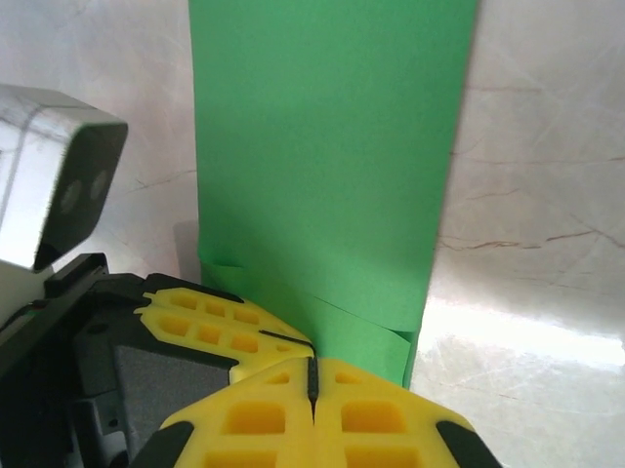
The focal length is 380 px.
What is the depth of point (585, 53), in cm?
8.4
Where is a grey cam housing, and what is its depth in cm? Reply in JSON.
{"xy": [62, 145], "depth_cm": 9.4}
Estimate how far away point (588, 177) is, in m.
0.09
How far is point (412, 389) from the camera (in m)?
0.13
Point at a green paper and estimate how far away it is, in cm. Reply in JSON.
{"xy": [328, 97], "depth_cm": 11.8}
